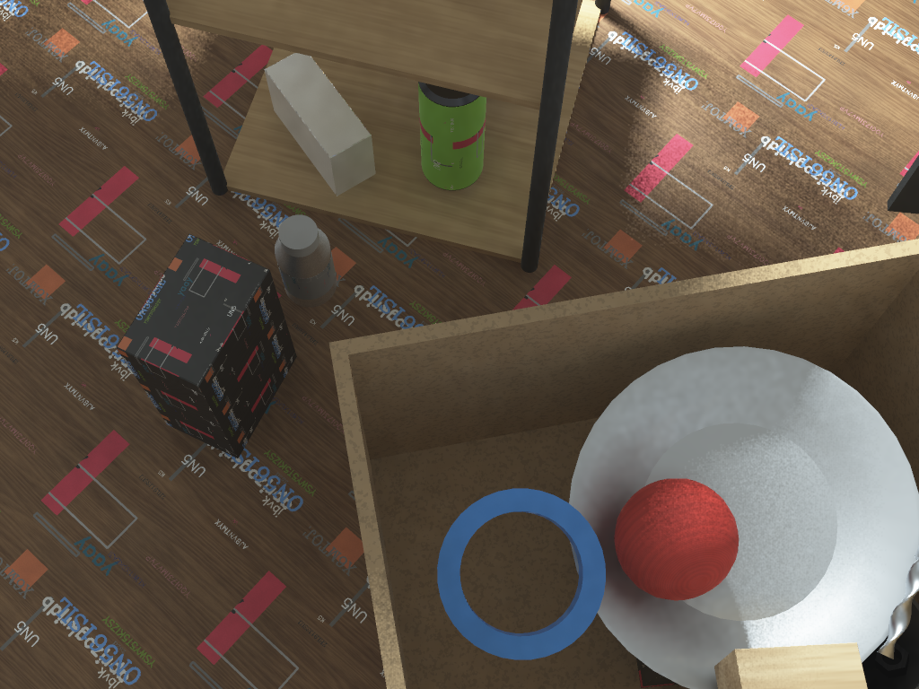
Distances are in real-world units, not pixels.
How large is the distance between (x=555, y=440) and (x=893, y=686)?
30.0cm

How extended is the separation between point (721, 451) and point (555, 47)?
0.286 m

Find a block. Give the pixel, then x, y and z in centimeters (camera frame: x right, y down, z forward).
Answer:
[321, 122], at (-11.3, -18.1, 97.8)

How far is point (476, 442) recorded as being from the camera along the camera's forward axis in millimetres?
943

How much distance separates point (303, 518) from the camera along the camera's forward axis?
3.022 feet

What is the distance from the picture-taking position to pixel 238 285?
0.820 metres

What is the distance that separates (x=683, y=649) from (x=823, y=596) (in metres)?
0.099

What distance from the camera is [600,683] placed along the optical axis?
0.873 meters

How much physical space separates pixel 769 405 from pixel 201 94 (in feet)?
1.901

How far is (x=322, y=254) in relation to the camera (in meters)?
0.932

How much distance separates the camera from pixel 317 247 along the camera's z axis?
92.5cm

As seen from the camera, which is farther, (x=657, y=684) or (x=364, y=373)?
(x=657, y=684)

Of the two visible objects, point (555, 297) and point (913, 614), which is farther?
point (555, 297)

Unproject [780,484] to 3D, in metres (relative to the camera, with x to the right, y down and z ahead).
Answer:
(0.212, 0.092, 0.790)

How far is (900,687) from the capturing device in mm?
790

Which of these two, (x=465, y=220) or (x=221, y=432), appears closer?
(x=221, y=432)

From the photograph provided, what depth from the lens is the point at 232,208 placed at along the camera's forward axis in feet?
3.365

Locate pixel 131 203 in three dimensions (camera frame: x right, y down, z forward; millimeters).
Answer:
(-281, -121, 1027)
